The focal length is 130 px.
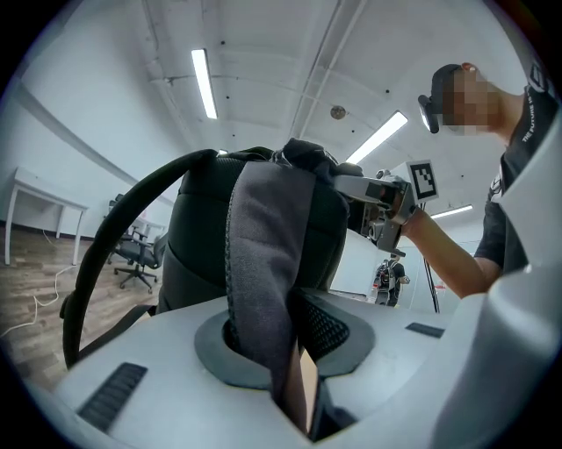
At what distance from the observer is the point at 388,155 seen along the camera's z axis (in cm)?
244.2

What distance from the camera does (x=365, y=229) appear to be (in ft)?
0.746

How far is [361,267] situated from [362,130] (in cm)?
538.7

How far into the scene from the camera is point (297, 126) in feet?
8.022

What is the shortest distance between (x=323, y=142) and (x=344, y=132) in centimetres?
54.4

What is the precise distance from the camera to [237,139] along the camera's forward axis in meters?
3.091

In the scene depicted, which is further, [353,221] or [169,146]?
[169,146]

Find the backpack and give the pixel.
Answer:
(197, 246)

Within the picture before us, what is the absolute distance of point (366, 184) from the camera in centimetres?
16.6

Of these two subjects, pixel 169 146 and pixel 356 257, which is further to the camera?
pixel 356 257

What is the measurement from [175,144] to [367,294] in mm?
9008

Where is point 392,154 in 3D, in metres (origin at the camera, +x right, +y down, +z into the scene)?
(2.584, -1.620, 2.372)

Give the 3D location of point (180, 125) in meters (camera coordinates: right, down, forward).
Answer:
(-2.544, -2.476, 2.408)

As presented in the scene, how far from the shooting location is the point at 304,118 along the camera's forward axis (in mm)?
2216

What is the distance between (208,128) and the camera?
2.703 meters

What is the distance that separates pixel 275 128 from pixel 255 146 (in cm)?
87.9

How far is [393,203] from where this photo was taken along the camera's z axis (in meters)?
0.165

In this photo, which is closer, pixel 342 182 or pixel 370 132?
pixel 342 182
